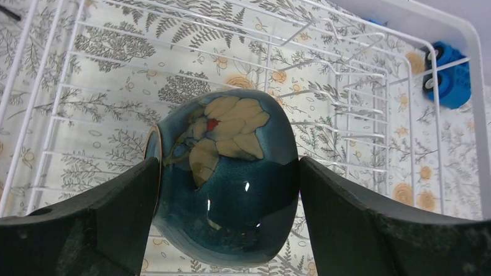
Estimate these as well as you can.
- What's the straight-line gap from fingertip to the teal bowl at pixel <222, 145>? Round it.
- about 1 in
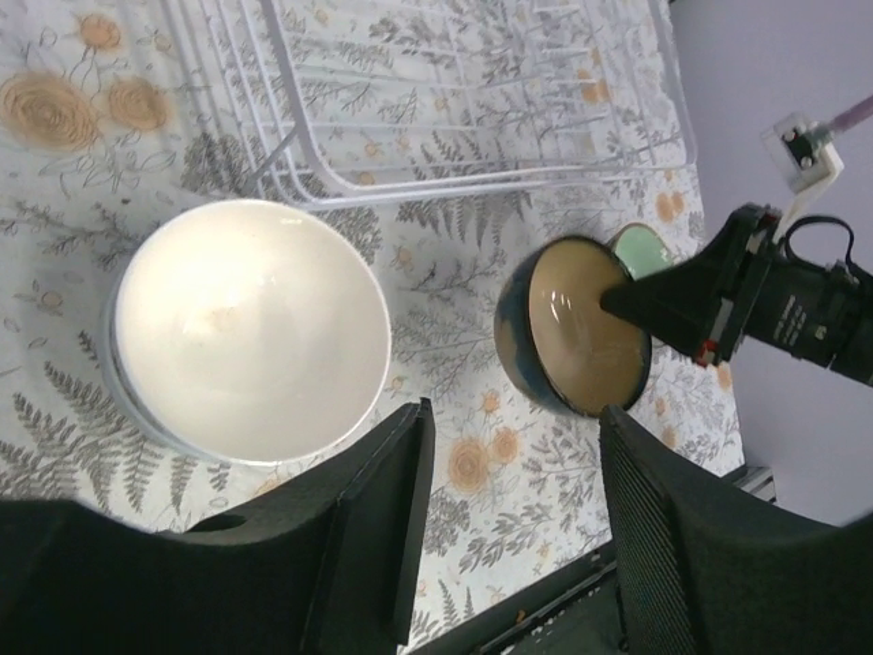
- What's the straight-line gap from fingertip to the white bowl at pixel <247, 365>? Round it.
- about 8 in
